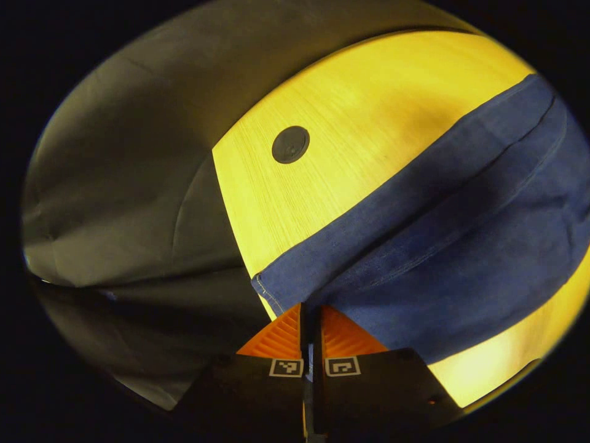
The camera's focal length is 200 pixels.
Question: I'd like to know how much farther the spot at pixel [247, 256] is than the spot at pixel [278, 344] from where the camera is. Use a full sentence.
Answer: Relative to the spot at pixel [278, 344], the spot at pixel [247, 256] is further back by 128 mm.

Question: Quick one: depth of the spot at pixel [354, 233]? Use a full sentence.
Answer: From where the picture was taken, the spot at pixel [354, 233] is about 154 mm away.

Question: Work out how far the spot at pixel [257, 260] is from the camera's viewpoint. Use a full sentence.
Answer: The spot at pixel [257, 260] is at a depth of 205 mm.

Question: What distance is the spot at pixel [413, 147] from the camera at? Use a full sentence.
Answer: The distance from the camera to the spot at pixel [413, 147] comes out to 130 mm.

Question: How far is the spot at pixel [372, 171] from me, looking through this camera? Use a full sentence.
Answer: The spot at pixel [372, 171] appears at a camera distance of 148 mm.

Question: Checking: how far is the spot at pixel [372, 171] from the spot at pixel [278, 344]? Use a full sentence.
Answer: Measured point to point, the spot at pixel [372, 171] and the spot at pixel [278, 344] are 154 mm apart.

